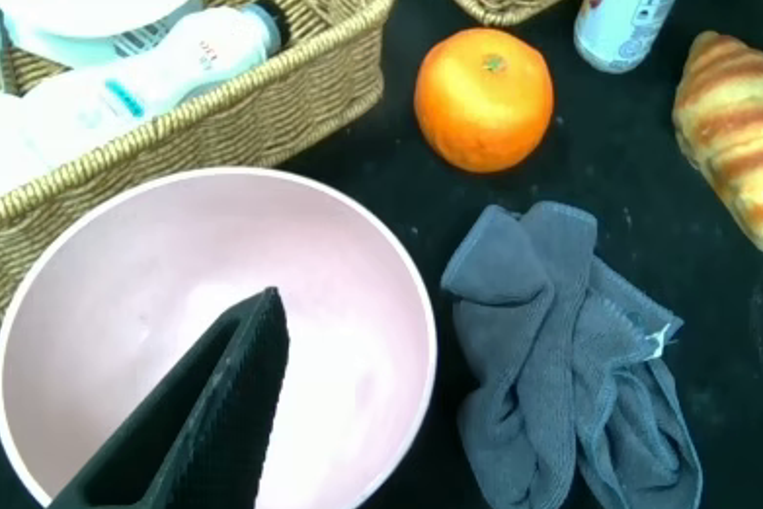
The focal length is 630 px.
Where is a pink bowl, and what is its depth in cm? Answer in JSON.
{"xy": [217, 233], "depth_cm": 26.4}
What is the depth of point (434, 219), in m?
0.334
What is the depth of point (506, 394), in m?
0.261
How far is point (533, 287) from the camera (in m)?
0.274
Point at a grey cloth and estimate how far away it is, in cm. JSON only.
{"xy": [564, 334], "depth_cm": 26.5}
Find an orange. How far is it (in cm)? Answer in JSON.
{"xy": [482, 86], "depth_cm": 31.5}
